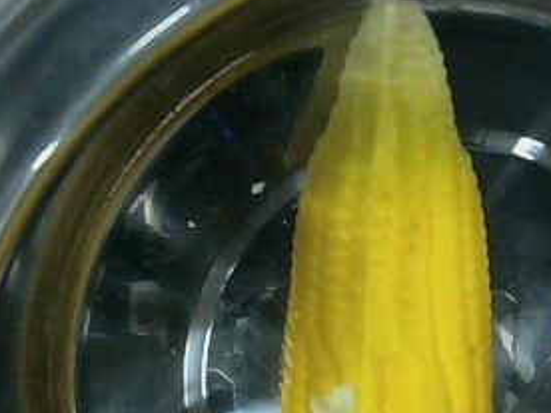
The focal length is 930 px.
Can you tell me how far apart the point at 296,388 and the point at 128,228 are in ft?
0.19

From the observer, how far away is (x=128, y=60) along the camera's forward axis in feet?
0.50

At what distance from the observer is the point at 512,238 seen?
0.24m

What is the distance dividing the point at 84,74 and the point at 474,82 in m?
0.11

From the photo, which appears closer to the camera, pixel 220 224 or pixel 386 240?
pixel 386 240

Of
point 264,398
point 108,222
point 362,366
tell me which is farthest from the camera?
point 264,398

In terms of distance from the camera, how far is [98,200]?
0.21 meters

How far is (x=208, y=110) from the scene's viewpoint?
22.2 cm

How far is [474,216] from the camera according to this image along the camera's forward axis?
197 mm

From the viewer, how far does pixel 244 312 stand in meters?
0.25

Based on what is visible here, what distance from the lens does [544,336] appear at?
0.25 meters

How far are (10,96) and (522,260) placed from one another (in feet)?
0.48

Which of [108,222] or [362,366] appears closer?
[362,366]

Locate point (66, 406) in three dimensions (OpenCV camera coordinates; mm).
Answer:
(-52, 50, 232)

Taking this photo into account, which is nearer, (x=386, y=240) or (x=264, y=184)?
(x=386, y=240)

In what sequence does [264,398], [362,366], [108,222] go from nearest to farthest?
1. [362,366]
2. [108,222]
3. [264,398]

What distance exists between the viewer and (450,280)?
0.19m

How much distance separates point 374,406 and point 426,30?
8.1cm

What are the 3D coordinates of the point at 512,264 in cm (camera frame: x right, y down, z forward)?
(6.4, 1.5, 24.5)

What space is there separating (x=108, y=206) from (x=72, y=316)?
2.9cm

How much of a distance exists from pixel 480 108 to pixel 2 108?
12.9cm

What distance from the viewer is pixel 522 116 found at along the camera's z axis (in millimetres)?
236

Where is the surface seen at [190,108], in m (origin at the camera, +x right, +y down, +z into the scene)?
(-0.019, -0.022, 0.218)
